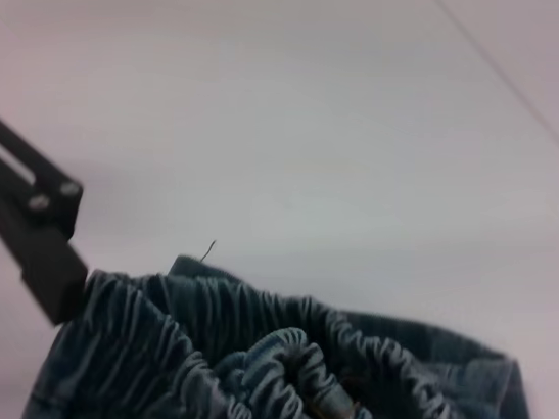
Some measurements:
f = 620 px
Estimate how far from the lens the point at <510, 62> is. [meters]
0.555 m
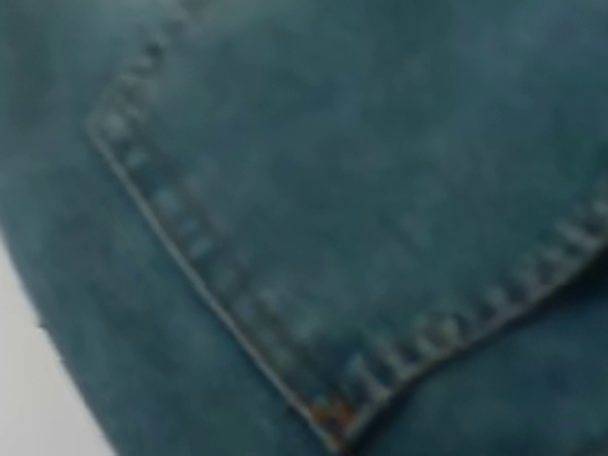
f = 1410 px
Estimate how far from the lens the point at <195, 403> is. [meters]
0.292 m
